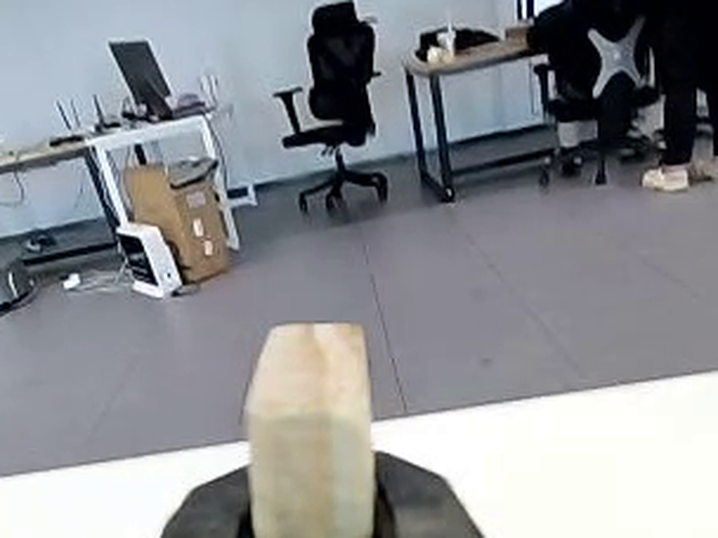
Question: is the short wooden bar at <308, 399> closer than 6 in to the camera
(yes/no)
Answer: Yes.

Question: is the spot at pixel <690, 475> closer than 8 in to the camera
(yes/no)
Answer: No.

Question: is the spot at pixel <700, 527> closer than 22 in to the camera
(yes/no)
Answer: Yes.

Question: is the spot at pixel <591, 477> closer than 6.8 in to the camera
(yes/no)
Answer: No.

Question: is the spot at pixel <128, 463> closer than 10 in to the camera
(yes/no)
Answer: No.

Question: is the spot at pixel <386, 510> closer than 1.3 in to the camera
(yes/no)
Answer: No.

